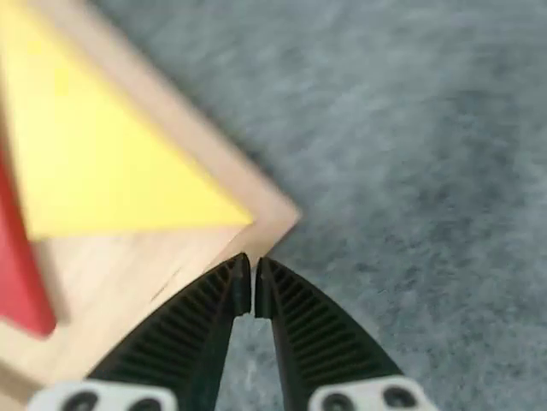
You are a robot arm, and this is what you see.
distance point x=91, y=48 and point x=203, y=220
Report lengths in cm. No need to be exact.

approximately 7 centimetres

What's the z-distance of point x=68, y=88 from the camera? Report lengths in cm. No need to be exact.

approximately 13 centimetres

camera to point x=41, y=298 distance pls
Report lengths in cm. No need to be exact.

approximately 14 centimetres

Estimate depth: point x=379, y=233. Report lengths in cm. No need to be exact.

approximately 15 centimetres

Need depth of point x=91, y=48 from the camera. Report lengths in cm. No need to be exact.

approximately 12 centimetres

Give the depth of point x=430, y=370 relative to the camera. Report lengths in cm. No need to be exact.

approximately 17 centimetres

